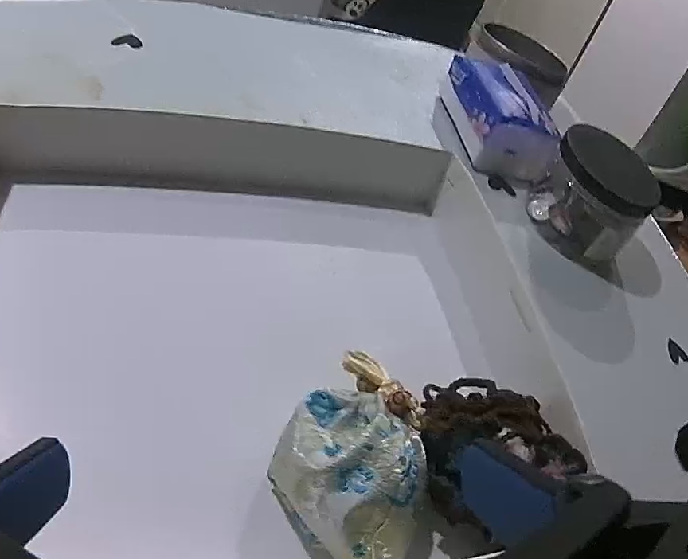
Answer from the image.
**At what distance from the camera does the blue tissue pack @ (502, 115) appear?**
0.477 m

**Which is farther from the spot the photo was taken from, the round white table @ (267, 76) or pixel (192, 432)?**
The round white table @ (267, 76)

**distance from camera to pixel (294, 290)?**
0.346 m

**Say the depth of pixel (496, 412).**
0.274 m

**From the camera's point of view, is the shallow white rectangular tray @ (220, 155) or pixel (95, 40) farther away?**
Pixel (95, 40)

